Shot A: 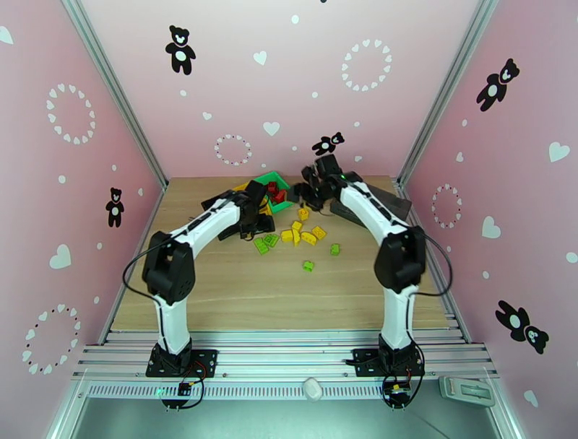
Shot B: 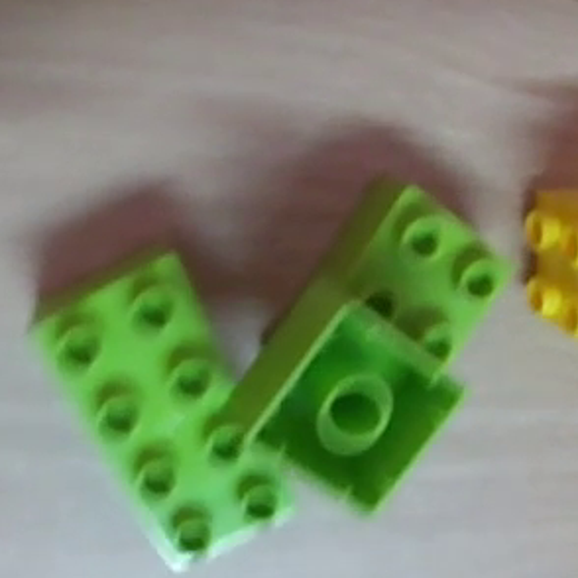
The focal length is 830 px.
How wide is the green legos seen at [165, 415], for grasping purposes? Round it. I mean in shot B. 0.03 m
